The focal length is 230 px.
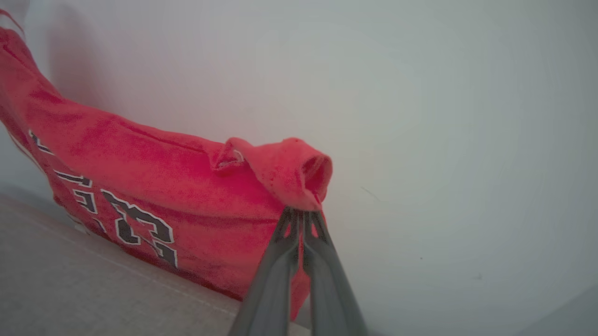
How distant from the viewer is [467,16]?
15.4 cm

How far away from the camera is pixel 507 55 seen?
6.70 inches
